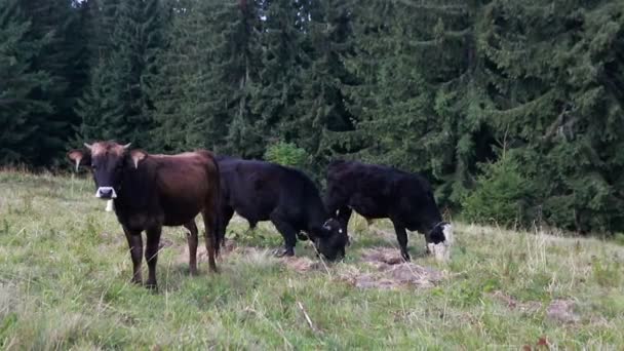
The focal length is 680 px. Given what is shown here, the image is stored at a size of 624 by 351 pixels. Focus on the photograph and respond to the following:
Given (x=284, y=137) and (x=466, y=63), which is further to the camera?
(x=284, y=137)

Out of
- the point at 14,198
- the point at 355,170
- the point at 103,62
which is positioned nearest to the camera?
the point at 355,170

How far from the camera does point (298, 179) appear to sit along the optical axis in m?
10.8

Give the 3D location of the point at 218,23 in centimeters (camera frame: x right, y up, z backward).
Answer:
(-489, 794, -3562)

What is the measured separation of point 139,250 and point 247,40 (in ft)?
95.6

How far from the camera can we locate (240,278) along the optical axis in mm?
7641

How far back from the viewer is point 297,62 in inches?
1369

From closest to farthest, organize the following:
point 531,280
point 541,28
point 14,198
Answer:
point 531,280
point 14,198
point 541,28

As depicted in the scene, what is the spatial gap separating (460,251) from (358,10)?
944 inches

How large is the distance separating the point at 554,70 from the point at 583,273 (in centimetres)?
1577

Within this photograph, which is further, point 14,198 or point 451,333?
point 14,198

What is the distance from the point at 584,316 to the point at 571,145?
16285 millimetres

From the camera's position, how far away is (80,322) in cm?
470

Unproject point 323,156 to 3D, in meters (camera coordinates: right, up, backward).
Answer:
(0.57, 0.91, -32.91)

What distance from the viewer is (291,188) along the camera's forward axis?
1070cm

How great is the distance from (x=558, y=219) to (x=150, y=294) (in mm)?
18190

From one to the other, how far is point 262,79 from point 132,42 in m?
10.7

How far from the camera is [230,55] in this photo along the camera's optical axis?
117ft

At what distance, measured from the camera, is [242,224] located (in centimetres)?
1382

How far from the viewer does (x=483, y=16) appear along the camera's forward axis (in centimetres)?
2514

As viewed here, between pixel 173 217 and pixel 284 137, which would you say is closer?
pixel 173 217

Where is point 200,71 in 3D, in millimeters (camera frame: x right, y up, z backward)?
(-5954, 5570, -36562)

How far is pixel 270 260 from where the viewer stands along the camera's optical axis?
8.68 m
